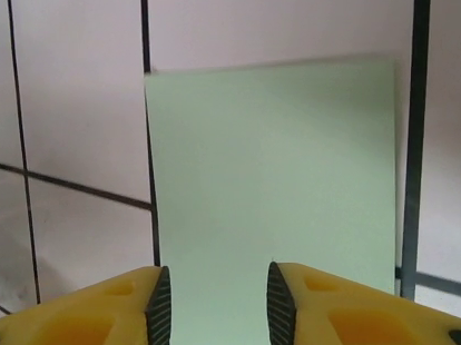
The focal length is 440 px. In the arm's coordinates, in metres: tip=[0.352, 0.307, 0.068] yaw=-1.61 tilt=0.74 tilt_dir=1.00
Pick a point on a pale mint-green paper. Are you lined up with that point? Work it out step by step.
Pale mint-green paper: at (273, 156)
Spot straight below the gripper: (328, 217)
Gap right in the picture ≈ -0.019 m
Gap up in the picture ≈ 0.017 m
Picture right, in the arm's axes = (cos(yaw), sin(yaw)) = (cos(-1.61), sin(-1.61)) = (-0.039, -0.999)
Picture up, in the arm's axes = (-sin(yaw), cos(yaw)) = (0.999, -0.039)
Move = gap right * picture right + gap up * picture up = -0.019 * (-0.039, -0.999) + 0.017 * (0.999, -0.039) = (0.018, 0.018) m
Goal = tip + move = (0.352, 0.307) + (0.018, 0.018) = (0.370, 0.325) m
Distance to move = sqrt(0.018^2 + 0.018^2) = 0.025 m
Lined up (within 0.02 m)? 0.025 >= 0.02, so no
